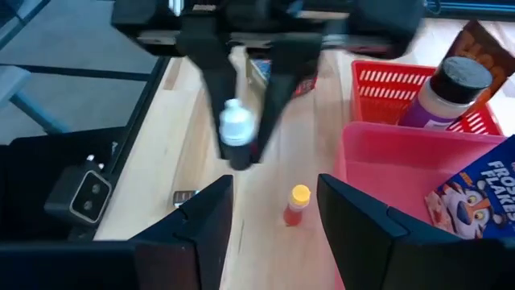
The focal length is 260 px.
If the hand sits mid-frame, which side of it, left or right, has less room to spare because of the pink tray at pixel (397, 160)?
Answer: Right.
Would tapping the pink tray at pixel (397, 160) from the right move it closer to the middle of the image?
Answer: Yes.
